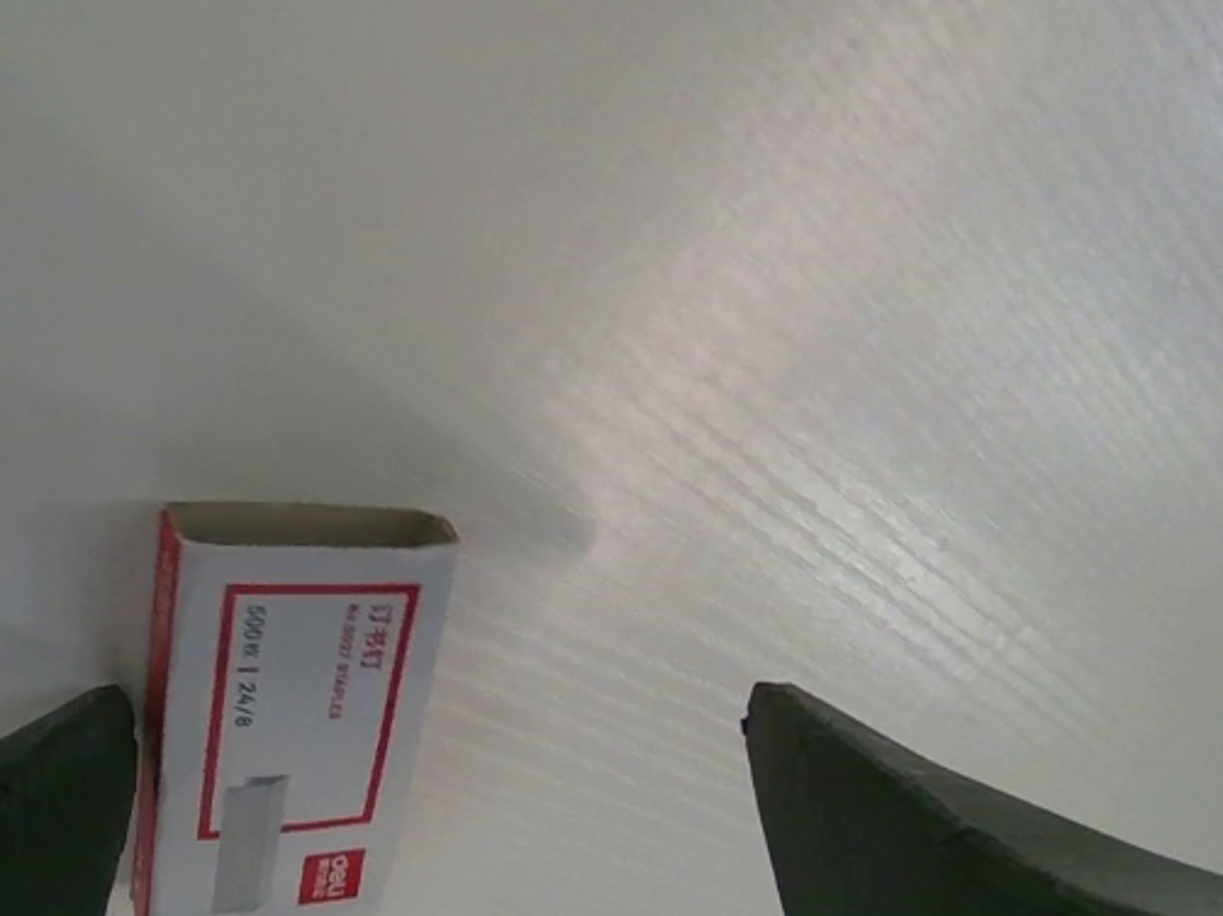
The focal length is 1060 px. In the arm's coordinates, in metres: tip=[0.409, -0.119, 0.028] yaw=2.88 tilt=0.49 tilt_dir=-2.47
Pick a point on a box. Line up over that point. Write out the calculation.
Box: pixel (298, 595)
Spot straight below the gripper: (430, 691)
Offset right in the image ≈ -0.018 m
Offset up in the image ≈ 0.019 m
Image right, in the arm's axes = (cos(yaw), sin(yaw)) = (cos(2.88), sin(2.88)) = (-0.966, 0.259)
Image up, in the arm's axes = (-sin(yaw), cos(yaw)) = (-0.259, -0.966)
Move = offset right × image right + offset up × image up = -0.018 × (-0.966, 0.259) + 0.019 × (-0.259, -0.966) = (0.012, -0.023) m
Goal = tip + move = (0.409, -0.119) + (0.012, -0.023) = (0.421, -0.142) m
Length of the move = √(0.012² + (-0.023)²) = 0.026 m
Already lined up (within 0.02 m)? 0.026 ≥ 0.02, so no
